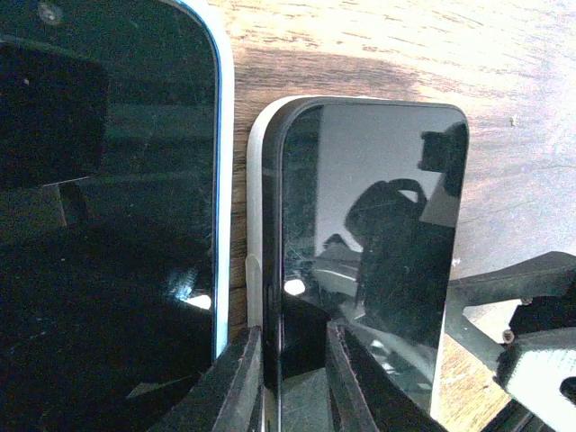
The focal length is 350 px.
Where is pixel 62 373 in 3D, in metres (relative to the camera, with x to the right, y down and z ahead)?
(-0.044, 0.030, 0.067)

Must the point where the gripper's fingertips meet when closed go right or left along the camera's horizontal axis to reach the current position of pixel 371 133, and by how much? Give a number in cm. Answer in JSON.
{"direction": "right", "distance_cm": 1.9}

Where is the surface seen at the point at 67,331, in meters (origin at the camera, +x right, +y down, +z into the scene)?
(-0.042, 0.021, 0.066)

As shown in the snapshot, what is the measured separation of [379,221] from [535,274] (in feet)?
0.300

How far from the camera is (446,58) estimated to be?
0.432ft

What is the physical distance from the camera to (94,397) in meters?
0.072

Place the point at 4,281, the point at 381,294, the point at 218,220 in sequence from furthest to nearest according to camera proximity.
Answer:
the point at 381,294 > the point at 218,220 > the point at 4,281

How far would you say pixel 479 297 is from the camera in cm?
13.9

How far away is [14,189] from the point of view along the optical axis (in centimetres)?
5.5

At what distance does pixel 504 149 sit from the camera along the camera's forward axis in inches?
7.02

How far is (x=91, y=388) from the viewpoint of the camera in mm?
71

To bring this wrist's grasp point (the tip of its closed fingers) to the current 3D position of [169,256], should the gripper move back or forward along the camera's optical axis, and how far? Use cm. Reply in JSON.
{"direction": "back", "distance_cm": 2.1}

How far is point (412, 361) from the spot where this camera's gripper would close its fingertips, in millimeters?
51

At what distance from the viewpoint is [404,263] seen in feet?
0.345

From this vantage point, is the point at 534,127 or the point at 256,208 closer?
the point at 256,208

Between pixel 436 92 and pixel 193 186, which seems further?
pixel 436 92

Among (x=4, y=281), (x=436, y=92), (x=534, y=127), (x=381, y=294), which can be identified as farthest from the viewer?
(x=534, y=127)

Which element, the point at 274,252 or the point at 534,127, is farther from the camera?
the point at 534,127

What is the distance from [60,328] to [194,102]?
0.050 meters

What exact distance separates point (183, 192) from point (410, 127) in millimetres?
61

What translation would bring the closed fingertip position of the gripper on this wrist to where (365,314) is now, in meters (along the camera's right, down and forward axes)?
(0.021, -0.007, 0.006)

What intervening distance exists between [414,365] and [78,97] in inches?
4.88

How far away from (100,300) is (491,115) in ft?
0.568

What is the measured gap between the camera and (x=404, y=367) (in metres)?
0.119

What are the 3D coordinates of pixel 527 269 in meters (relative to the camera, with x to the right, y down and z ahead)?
(0.098, 0.021, 0.145)

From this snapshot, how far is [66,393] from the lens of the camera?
6.9 cm
